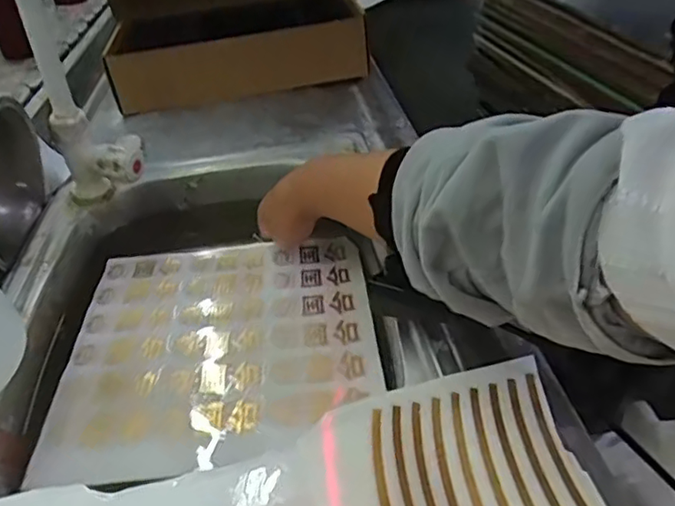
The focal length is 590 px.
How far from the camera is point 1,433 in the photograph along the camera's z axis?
0.405m

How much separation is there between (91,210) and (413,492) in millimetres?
479

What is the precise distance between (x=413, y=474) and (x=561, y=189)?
0.561 ft

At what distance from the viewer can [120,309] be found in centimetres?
54.2

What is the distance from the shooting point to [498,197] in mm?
293

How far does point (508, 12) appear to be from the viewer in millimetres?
2196

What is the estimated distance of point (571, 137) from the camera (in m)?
0.288

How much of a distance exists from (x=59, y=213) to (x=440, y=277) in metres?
0.452

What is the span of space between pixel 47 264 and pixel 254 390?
0.241m

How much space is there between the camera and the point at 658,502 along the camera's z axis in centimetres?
75.6

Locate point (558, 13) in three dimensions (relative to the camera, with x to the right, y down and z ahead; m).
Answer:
(0.675, -0.732, 1.830)

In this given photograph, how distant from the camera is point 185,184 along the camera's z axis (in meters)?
0.685

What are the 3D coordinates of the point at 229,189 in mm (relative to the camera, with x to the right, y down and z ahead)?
(-126, -74, 692)

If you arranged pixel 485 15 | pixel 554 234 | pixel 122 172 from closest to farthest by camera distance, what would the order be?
pixel 554 234
pixel 122 172
pixel 485 15

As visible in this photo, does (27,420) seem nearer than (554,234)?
No

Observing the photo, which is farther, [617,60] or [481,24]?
[481,24]

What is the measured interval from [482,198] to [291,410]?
229mm

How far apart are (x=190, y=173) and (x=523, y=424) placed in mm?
473

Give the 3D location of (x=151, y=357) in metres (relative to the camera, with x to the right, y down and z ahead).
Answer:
(-0.155, 0.087, 0.492)

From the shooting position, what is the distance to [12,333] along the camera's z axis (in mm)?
409

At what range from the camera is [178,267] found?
596 millimetres

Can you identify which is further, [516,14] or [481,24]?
[481,24]

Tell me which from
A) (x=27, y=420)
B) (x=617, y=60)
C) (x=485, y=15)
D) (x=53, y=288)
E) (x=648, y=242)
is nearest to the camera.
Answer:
(x=648, y=242)
